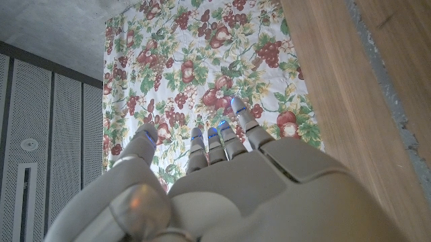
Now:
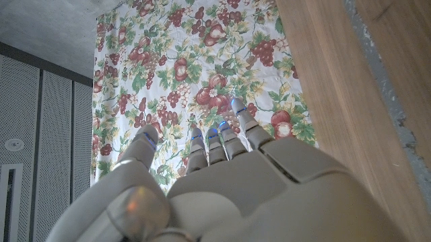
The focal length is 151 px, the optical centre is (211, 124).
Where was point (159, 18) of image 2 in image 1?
[166, 21]
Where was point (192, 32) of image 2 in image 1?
[199, 35]
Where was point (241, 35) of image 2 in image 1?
[246, 37]
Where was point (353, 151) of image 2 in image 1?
[358, 152]
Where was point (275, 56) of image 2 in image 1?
[281, 57]
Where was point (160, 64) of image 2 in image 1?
[167, 67]
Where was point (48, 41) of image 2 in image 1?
[59, 45]
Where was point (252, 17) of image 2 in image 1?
[258, 19]
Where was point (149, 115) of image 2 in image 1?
[157, 116]
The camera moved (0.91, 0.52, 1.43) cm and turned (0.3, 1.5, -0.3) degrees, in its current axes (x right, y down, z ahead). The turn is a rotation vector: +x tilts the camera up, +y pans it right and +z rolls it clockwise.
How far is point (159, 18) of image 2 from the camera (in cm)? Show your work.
In image 1: (166, 21)
Lens distortion: small, but non-square pixels can throw off triangulation
Estimated depth ≈ 69.0 cm
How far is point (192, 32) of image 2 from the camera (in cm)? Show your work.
In image 1: (199, 35)
Lens distortion: small, but non-square pixels can throw off triangulation
Estimated depth ≈ 61.2 cm
